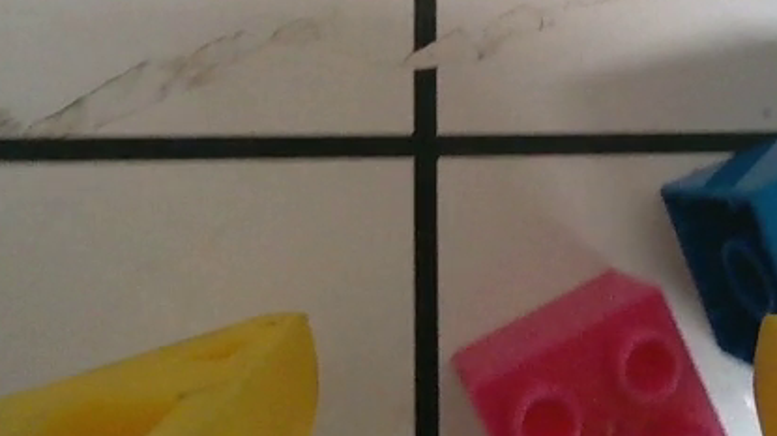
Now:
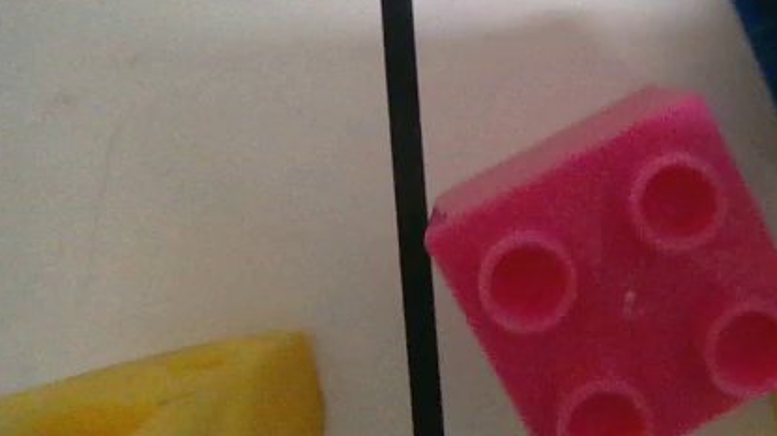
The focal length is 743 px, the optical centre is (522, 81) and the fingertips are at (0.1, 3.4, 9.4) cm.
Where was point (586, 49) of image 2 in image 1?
[562, 232]
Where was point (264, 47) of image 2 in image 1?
[324, 225]
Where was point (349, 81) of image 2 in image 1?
[386, 254]
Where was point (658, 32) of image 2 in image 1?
[613, 222]
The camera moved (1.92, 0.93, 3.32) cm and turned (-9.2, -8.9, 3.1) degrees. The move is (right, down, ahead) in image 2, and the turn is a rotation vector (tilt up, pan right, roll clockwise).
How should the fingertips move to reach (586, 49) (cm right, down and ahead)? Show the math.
Match in image 1: (562, 232)
Lens distortion: small
Without the rotation = (562, 232) rotated by (9.2, 8.9, -3.1) degrees = (683, 107)
Parallax in x = 683 − 586 = 97 px
Pixels from centre = 683 − 522 = 161 px
Depth = (focal length × move right − pixels from centre × move ahead) / parallax = (743 × 1.92 − 161 × 3.32) / 97 = (1426.56 − 534.52) / 97 = 892.04 / 97 = 9.2 cm
Right of the camera = (x − centre x) × depth / focal length = (586 − 522) × 9.2 / 743 = 0.8 cm
Down from the camera = (y − centre y) × depth / focal length = (49 − 81) × 9.2 / 743 = -0.4 cm
Offset = (right, down, depth) − fingertips = (0.8, -0.4, 9.2) − (0.1, 3.4, 9.4) = (0.7, -3.8, -0.2) cm
If I closed now, would that point be between the fingertips? no
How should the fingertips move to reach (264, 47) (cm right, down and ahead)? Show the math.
Match in image 1: (324, 225)
Lens distortion: small
Without the rotation = (324, 225) rotated by (9.2, 8.9, -3.1) degrees = (451, 108)
Parallax in x = 451 − 264 = 187 px
Pixels from centre = 451 − 522 = -71 px
Depth = (focal length × move right − pixels from centre × move ahead) / parallax = (743 × 1.92 − (-71) × 3.32) / 187 = (1426.56 − (-235.72)) / 187 = 1662.28 / 187 = 8.9 cm
Right of the camera = (x − centre x) × depth / focal length = (264 − 522) × 8.9 / 743 = -3.1 cm
Down from the camera = (y − centre y) × depth / focal length = (47 − 81) × 8.9 / 743 = -0.4 cm
Offset = (right, down, depth) − fingertips = (-3.1, -0.4, 8.9) − (0.1, 3.4, 9.4) = (-3.2, -3.8, -0.5) cm
If I closed now, would that point be between the fingertips? no
